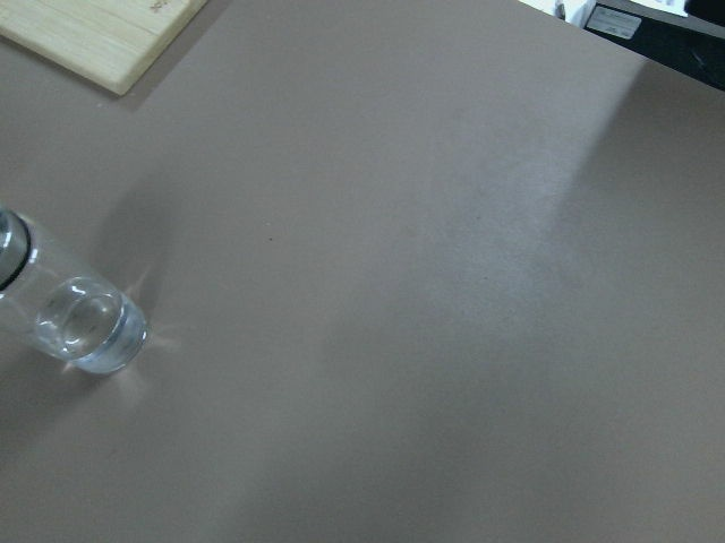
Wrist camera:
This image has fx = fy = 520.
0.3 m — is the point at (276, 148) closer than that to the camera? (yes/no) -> no
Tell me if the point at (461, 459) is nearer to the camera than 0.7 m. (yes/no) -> yes
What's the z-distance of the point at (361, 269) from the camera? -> The camera is 0.422 m from the point at (361, 269).
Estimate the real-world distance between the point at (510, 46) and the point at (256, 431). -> That's roughly 0.413 m.
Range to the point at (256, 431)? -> I'd estimate 0.379 m.
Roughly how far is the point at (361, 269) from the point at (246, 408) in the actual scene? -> The distance is about 0.138 m.
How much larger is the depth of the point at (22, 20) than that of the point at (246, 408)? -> 0.104 m, approximately.
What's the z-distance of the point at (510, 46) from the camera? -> Estimated at 0.499 m.
